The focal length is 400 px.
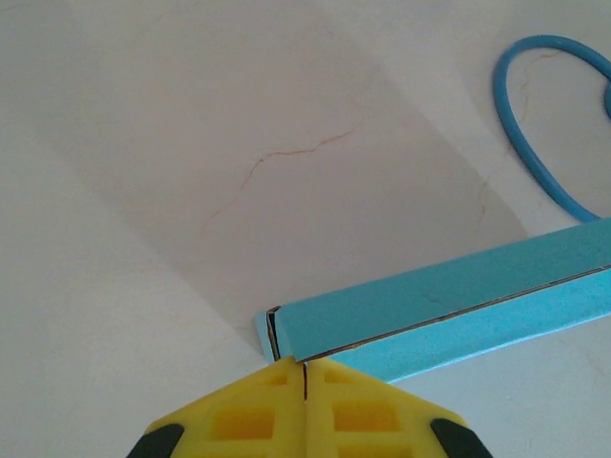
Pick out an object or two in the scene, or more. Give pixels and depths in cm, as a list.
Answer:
- paper box (462, 298): 11.0 cm

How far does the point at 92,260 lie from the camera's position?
0.236m

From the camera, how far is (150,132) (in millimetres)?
269

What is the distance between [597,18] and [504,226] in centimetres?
23.5

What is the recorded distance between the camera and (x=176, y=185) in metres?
0.258

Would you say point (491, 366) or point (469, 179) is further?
point (469, 179)

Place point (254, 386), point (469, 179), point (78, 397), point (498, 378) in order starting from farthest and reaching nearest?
point (469, 179) > point (498, 378) > point (78, 397) > point (254, 386)

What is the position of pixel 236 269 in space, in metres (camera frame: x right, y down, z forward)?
(-0.043, 0.025, 0.244)

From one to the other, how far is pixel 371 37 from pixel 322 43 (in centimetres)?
4.1

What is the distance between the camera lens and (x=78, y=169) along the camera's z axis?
255 millimetres

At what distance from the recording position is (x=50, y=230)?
23.9cm

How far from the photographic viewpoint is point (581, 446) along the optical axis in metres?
0.231

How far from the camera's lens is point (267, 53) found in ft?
0.990

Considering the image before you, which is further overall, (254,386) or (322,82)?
(322,82)

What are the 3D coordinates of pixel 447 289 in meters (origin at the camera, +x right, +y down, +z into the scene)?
(0.040, 0.017, 0.113)

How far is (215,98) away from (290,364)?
24.0 centimetres

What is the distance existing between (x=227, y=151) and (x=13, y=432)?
0.652 feet

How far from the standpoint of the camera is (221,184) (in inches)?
10.30
